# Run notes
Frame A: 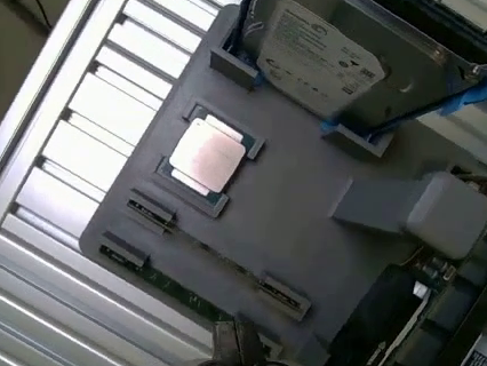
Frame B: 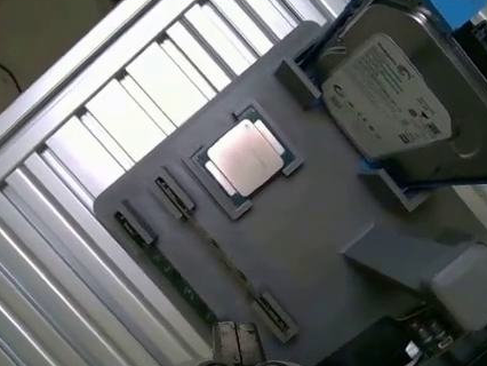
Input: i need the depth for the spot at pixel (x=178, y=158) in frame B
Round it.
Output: Roughly 32 cm.
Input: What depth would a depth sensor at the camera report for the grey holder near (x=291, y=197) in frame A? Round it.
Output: Roughly 33 cm.
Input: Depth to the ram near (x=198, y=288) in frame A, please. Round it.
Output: Roughly 32 cm.
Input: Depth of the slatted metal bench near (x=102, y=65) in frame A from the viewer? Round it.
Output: Roughly 32 cm.
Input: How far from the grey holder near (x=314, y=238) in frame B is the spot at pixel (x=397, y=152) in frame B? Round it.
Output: Roughly 9 cm.
